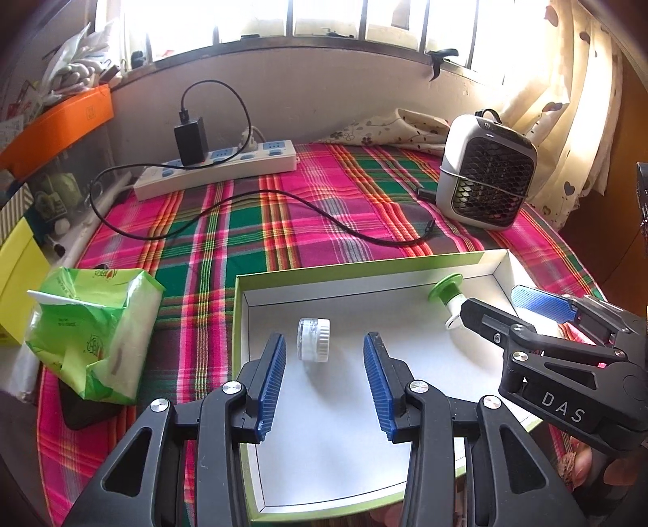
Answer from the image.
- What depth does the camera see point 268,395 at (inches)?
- ~3.1 inches
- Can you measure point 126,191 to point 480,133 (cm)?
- ~51.8 centimetres
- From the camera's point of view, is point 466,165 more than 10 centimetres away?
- Yep
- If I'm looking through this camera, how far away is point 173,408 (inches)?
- ~2.6 inches
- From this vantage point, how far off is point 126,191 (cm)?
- ~31.4 centimetres
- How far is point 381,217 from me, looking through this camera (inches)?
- ~10.5 inches
